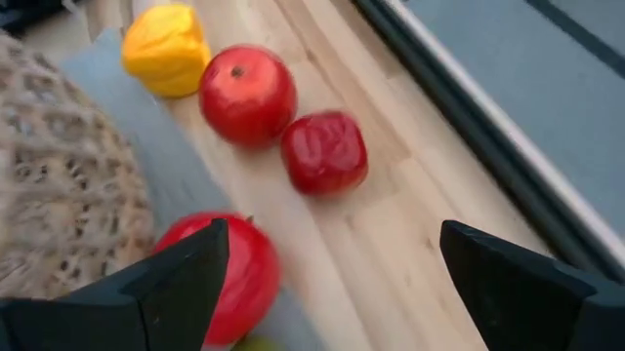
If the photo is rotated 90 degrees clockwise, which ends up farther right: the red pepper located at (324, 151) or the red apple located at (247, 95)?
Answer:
The red apple.
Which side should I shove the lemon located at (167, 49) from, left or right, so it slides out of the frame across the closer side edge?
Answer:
Right.
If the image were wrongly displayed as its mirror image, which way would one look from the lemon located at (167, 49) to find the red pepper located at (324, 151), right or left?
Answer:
Left.
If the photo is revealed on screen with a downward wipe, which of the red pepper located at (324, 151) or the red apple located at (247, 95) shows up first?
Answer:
The red apple.
